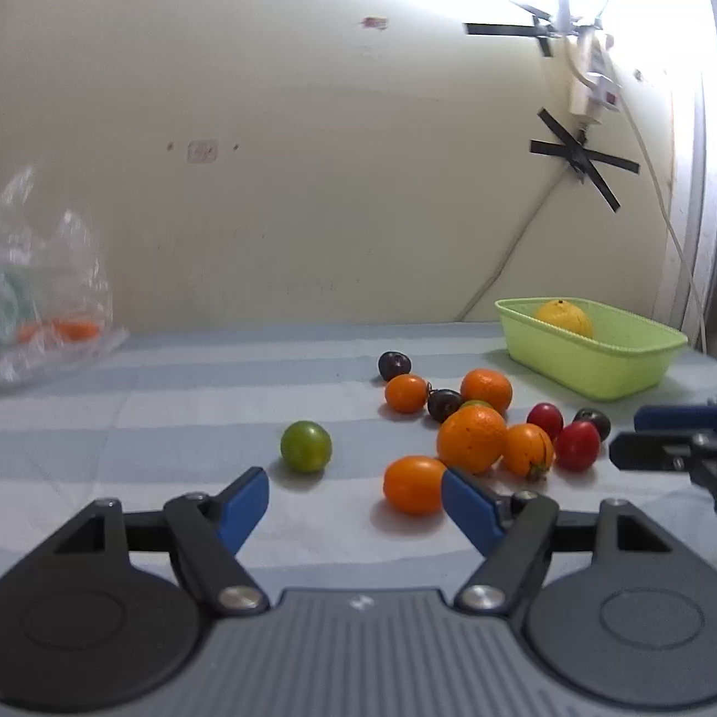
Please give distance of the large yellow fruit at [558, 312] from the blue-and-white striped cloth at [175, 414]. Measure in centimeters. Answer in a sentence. The large yellow fruit at [558, 312] and the blue-and-white striped cloth at [175, 414] are 34.3 cm apart.
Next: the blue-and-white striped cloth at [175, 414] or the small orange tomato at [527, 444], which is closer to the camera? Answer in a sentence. Between the blue-and-white striped cloth at [175, 414] and the small orange tomato at [527, 444], the one that comes first in depth is the small orange tomato.
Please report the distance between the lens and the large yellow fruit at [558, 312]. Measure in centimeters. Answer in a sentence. In camera coordinates, the large yellow fruit at [558, 312] has a depth of 35.6 cm.
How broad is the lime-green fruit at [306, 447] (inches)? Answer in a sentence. To grasp the lime-green fruit at [306, 447], the gripper must open about 1.1 in.
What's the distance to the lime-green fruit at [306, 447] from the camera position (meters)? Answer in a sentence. The distance between the lens and the lime-green fruit at [306, 447] is 0.216 m.
